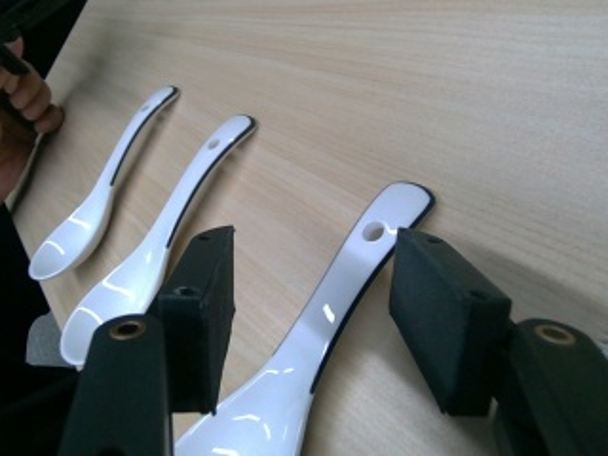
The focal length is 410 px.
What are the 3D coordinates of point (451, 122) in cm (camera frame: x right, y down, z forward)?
(4.6, -3.3, 13.3)

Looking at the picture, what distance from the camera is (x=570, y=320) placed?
100 millimetres

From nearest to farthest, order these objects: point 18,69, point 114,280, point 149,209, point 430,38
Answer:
point 430,38
point 114,280
point 149,209
point 18,69

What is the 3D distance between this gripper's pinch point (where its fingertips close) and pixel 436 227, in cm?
4.1

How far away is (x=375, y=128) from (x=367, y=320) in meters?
0.07

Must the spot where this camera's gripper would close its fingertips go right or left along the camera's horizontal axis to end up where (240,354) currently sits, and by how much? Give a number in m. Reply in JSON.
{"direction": "left", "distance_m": 0.024}

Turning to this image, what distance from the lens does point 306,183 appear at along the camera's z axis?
15.9 centimetres

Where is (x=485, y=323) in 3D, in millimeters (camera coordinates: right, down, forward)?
(29, 16, 70)

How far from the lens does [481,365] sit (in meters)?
0.07

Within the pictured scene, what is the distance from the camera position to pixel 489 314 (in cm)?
6.9

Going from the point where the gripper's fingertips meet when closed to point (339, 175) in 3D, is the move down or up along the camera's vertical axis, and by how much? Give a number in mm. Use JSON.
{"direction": "up", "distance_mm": 25}

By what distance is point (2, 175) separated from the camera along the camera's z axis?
310 mm

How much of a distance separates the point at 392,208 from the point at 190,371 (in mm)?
77

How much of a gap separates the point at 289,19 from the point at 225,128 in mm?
63

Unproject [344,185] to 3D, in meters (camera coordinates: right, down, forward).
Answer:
(0.014, -0.015, 0.148)

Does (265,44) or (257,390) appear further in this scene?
(265,44)

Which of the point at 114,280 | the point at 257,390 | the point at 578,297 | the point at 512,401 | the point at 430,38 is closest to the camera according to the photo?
the point at 512,401

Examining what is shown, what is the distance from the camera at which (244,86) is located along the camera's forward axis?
20.2cm

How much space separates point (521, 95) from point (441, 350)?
0.08 metres

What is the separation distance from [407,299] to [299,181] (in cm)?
8.1

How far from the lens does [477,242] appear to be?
0.12 m

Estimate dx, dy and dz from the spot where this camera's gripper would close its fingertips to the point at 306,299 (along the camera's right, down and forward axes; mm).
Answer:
(1, 18, 29)

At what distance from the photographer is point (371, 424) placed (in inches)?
4.59

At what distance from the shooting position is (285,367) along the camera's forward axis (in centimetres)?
12.4

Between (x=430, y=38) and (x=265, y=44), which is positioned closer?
(x=430, y=38)

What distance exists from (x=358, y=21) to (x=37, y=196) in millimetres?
286
